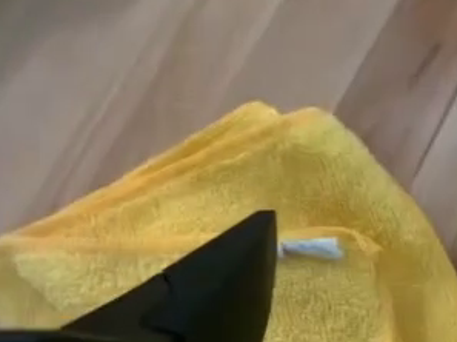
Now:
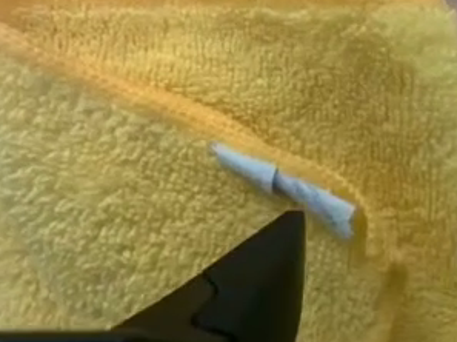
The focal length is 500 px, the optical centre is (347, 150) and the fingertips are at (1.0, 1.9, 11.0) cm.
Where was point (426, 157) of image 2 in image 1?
[356, 198]
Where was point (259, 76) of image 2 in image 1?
[232, 203]
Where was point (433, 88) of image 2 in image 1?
[340, 157]
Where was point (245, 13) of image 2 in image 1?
[207, 170]
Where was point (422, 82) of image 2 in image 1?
[333, 157]
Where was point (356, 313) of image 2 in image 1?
[368, 306]
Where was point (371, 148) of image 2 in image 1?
[322, 210]
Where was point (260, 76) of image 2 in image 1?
[233, 202]
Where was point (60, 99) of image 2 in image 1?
[127, 265]
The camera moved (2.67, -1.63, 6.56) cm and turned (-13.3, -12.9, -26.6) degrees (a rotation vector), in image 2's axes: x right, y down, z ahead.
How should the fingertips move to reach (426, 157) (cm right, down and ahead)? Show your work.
In image 1: (356, 198)
Lens distortion: small
Corrected for the turn = (356, 198) rotated by (13.3, 12.9, 26.6) degrees = (471, 110)
Disparity in y = 110 - 157 = -47 px
Pixels from centre = 110 - 150 = -40 px
Depth = (focal length × move down - pixels from centre × move ahead) / disparity = (500 × (-1.63) - (-40) × 6.56) / (-47) = (-815 - (-262.4)) / (-47) = -552.6 / (-47) = 11.8 cm
Right of the camera = (x - centre x) × depth / focal length = (426 - 347) × 11.8 / 500 = 1.9 cm
Down from the camera = (y - centre y) × depth / focal length = (157 - 150) × 11.8 / 500 = 0.2 cm
From the fingertips = (right, down, depth) - fingertips = (1.9, 0.2, 11.8) - (1.0, 1.9, 11.0) = (0.9, -1.7, 0.8) cm
Between the fingers? maybe
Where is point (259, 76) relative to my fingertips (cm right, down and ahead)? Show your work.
In image 1: (232, 203)
Lens distortion: small
Corrected for the turn = (232, 203) rotated by (13.3, 12.9, 26.6) degrees = (358, 59)
Disparity in x = 358 - 259 = 99 px
Pixels from centre = 358 - 347 = 11 px
Depth = (focal length × move right - pixels from centre × move ahead) / disparity = (500 × 2.67 - 11 × 6.56) / 99 = (1335 - 72.16) / 99 = 1262.84 / 99 = 12.8 cm
Right of the camera = (x - centre x) × depth / focal length = (259 - 347) × 12.8 / 500 = -2.3 cm
Down from the camera = (y - centre y) × depth / focal length = (76 - 150) × 12.8 / 500 = -1.9 cm
From the fingertips = (right, down, depth) - fingertips = (-2.3, -1.9, 12.8) - (1.0, 1.9, 11.0) = (-3.3, -3.8, 1.8) cm
Between the fingers? no
